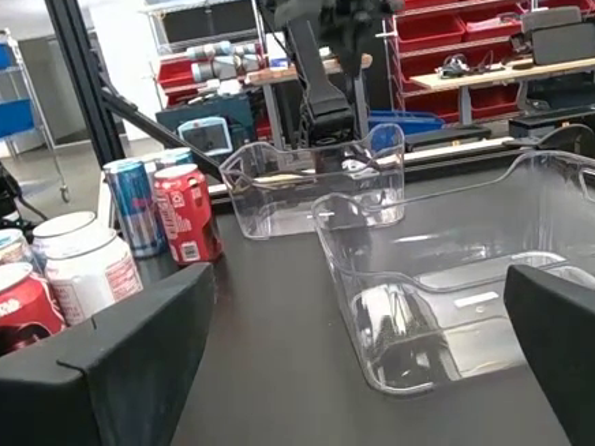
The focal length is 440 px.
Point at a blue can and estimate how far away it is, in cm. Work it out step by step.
Location: (128, 180)
Endpoints: (121, 160), (151, 255)
Size in pixels = √((151 - 121)² + (255 - 160)²) = 100 px
Real size ≈ 14.0 cm
Distance from the camera = focal length · real size / size in pixels = 440 · 14.0 / 100 = 61.6 cm
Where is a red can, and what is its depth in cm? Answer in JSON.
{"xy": [4, 315], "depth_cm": 29.6}
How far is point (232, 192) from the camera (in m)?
0.609
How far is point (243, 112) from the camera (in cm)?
278.3
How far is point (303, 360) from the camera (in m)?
0.369
